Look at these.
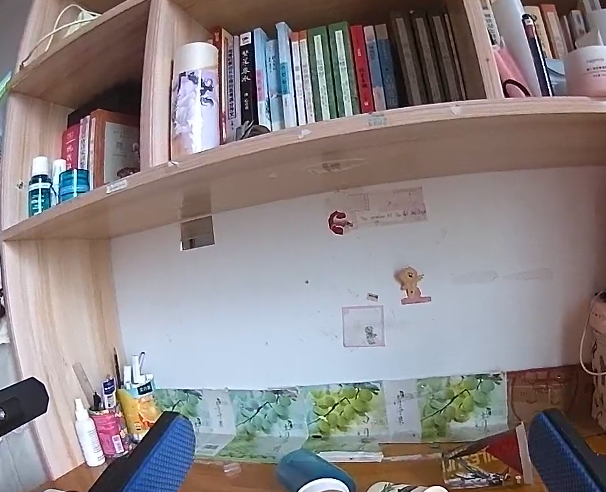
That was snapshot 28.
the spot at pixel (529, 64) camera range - 34.3 cm
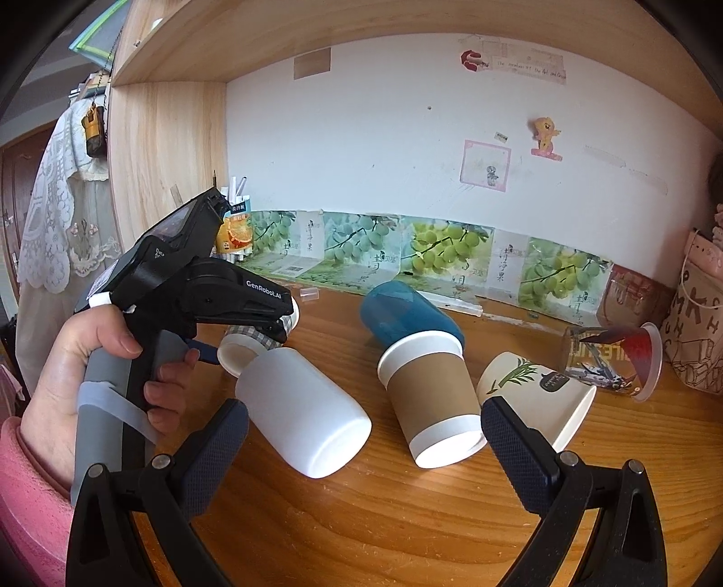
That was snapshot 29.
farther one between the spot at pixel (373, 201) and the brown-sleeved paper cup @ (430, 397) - The spot at pixel (373, 201)
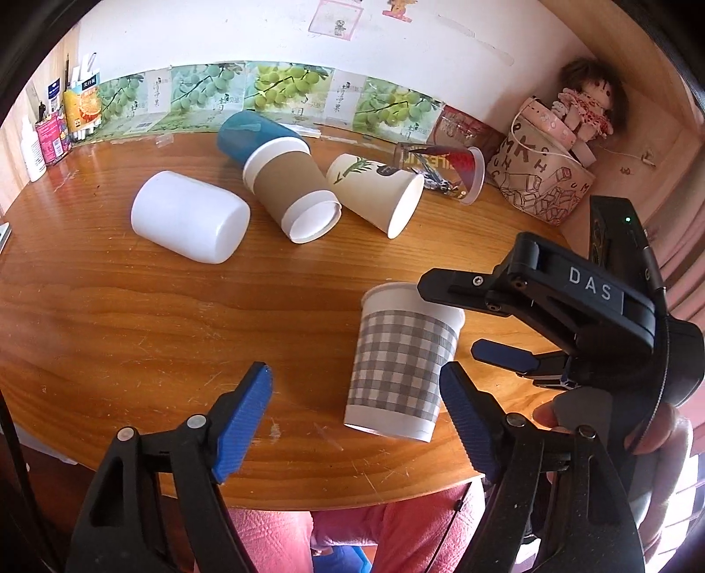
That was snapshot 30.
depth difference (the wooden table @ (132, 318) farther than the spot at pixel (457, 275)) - 3.6 cm
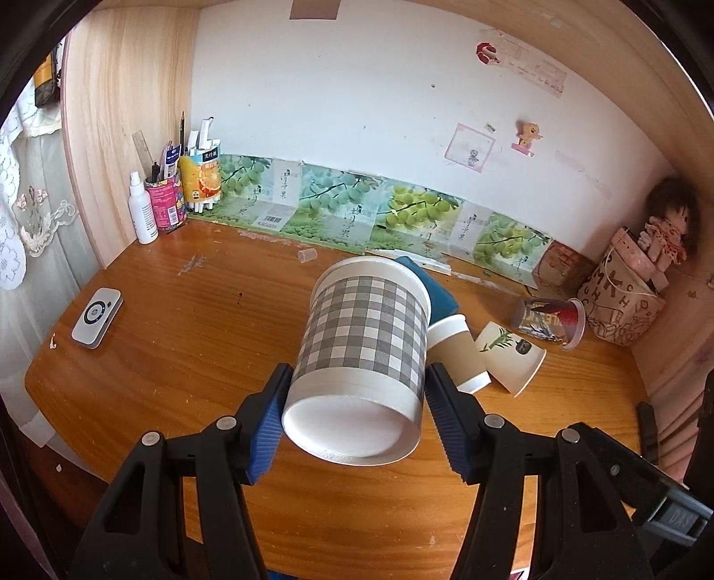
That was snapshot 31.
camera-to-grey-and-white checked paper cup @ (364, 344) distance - 9.7 cm
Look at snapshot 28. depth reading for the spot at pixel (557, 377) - 54.9 cm
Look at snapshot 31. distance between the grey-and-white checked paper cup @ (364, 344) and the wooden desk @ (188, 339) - 27.2 cm
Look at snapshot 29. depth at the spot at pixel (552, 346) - 29.9 cm
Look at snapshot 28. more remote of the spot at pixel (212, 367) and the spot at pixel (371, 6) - The spot at pixel (212, 367)
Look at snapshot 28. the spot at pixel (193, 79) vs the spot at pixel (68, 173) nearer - The spot at pixel (193, 79)
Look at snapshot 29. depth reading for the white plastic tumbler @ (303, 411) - 16.2 cm
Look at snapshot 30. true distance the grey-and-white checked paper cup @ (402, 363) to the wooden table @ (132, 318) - 19.6 cm
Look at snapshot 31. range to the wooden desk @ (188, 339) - 27.7 cm
